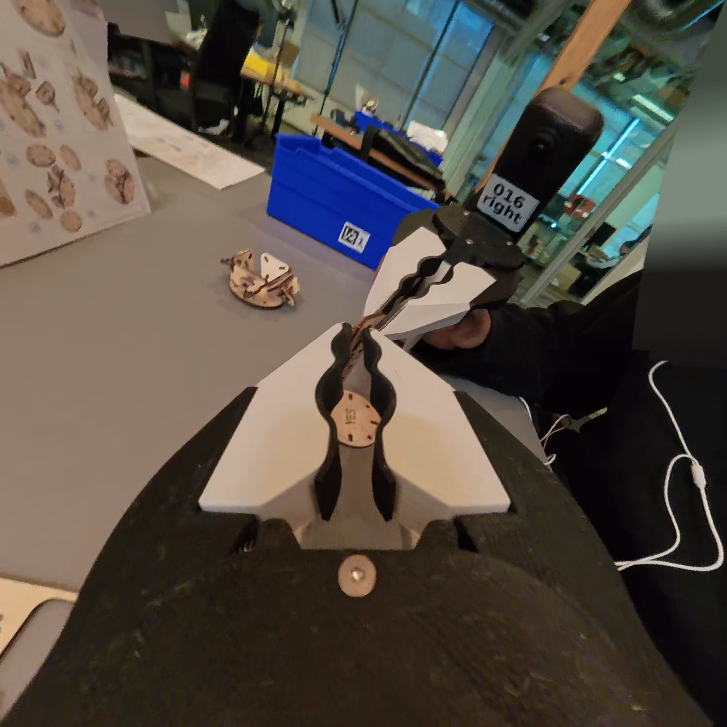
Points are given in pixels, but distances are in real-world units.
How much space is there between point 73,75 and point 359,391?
1.074 ft

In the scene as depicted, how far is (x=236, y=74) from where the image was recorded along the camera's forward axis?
189.3 centimetres

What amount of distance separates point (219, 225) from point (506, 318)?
0.354 metres

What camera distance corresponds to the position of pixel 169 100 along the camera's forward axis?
1670 mm

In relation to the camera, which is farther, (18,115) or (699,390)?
(699,390)

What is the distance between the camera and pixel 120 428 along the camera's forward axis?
0.548 ft

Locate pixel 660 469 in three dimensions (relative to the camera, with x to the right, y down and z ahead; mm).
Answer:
(222, 79, 241)

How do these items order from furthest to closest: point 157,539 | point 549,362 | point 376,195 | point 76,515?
1. point 376,195
2. point 549,362
3. point 76,515
4. point 157,539

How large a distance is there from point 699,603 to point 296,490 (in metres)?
0.286

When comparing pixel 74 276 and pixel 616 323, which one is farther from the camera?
pixel 616 323

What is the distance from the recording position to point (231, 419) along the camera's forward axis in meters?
0.084

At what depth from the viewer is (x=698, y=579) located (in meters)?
0.205

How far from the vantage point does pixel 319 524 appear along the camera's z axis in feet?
0.578

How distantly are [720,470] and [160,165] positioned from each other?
66.2 cm

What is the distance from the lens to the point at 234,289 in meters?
0.290

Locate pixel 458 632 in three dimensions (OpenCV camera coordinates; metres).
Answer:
(0.013, 0.037, 0.045)

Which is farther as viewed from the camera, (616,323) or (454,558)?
(616,323)

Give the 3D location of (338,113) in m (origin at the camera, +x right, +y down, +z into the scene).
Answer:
(-0.138, -1.381, 1.737)

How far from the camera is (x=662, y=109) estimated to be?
374.0 cm

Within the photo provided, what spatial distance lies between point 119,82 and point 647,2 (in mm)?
3972

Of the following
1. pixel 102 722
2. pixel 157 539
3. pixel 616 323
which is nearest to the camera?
pixel 102 722

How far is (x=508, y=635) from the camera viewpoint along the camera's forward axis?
0.045 metres

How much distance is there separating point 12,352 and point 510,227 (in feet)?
1.059
